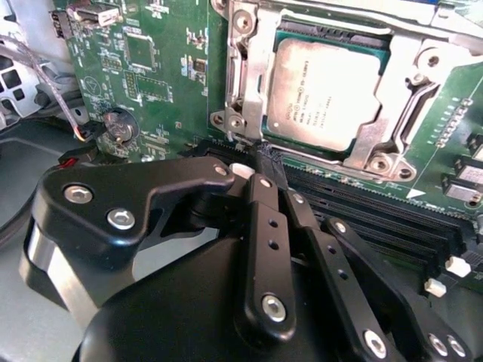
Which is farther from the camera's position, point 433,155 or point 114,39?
point 114,39

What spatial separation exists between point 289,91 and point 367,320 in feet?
0.293

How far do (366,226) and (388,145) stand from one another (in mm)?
51

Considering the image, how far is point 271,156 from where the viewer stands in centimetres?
14.8

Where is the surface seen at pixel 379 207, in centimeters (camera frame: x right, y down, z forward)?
(6.9, 1.4, 14.8)

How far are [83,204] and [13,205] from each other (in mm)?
165

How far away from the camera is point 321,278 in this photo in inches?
3.22

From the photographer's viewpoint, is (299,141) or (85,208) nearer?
(85,208)

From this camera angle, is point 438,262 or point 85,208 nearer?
point 85,208

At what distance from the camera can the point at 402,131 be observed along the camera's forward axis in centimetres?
12.0

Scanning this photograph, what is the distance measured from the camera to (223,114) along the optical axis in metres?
0.154

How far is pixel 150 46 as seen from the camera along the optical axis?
0.481ft

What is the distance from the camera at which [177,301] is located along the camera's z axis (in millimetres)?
63

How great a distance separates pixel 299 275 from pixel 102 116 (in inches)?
6.55

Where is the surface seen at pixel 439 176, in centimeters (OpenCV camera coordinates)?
(8.8, -0.1, 13.1)

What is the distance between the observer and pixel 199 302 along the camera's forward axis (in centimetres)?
6.4

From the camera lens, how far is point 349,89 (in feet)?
0.379

